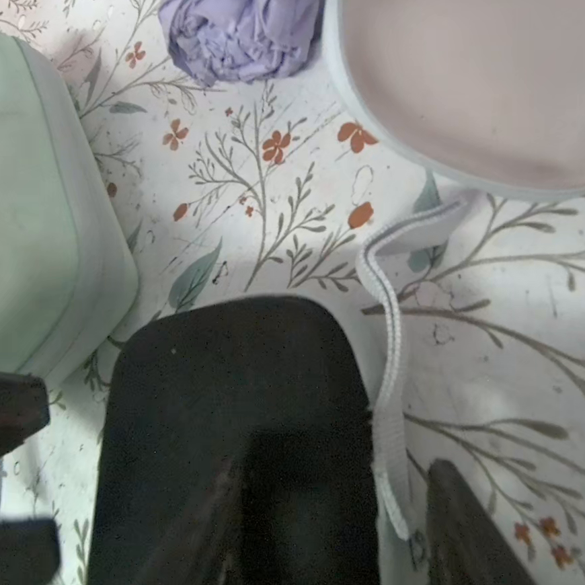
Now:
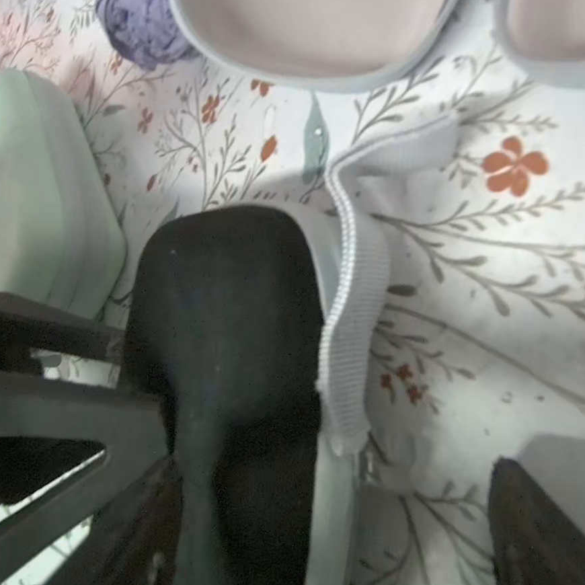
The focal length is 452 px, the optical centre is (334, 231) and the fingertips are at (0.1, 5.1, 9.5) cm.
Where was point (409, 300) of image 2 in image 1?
[558, 443]
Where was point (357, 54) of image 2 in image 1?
[509, 149]
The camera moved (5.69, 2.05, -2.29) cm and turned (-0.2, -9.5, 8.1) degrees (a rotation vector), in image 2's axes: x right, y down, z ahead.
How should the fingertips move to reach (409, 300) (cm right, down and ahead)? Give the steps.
Match in image 1: (558, 443)
Lens distortion: small
Without the rotation = (558, 443) rotated by (0.2, 9.5, -8.1) degrees = (692, 422)
Disparity in x = 692 − 409 = 283 px
Pixels from centre = 692 − 334 = 358 px
Depth = (focal length × move right − pixels from centre × move ahead) / disparity = (452 × 5.69 − 358 × (-2.29)) / 283 = (2571.88 − (-819.82)) / 283 = 3391.7 / 283 = 12.0 cm
Right of the camera = (x − centre x) × depth / focal length = (409 − 334) × 12.0 / 452 = 2.0 cm
Down from the camera = (y − centre y) × depth / focal length = (300 − 231) × 12.0 / 452 = 1.8 cm
From the fingertips = (right, down, depth) − fingertips = (2.0, 1.8, 12.0) − (0.1, 5.1, 9.5) = (1.9, -3.3, 2.5) cm
Between the fingers? no
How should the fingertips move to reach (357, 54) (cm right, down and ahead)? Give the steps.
Match in image 1: (509, 149)
Lens distortion: small
Without the rotation = (509, 149) rotated by (0.2, 9.5, -8.1) degrees = (587, 109)
Disparity in x = 587 − 357 = 230 px
Pixels from centre = 587 − 334 = 253 px
Depth = (focal length × move right − pixels from centre × move ahead) / disparity = (452 × 5.69 − 253 × (-2.29)) / 230 = (2571.88 − (-579.37)) / 230 = 3151.25 / 230 = 13.7 cm
Right of the camera ≈ 0.7 cm
Down from the camera ≈ -5.0 cm
From the fingertips = (right, down, depth) − fingertips = (0.7, -5.0, 13.7) − (0.1, 5.1, 9.5) = (0.6, -10.1, 4.2) cm
Between the fingers? no
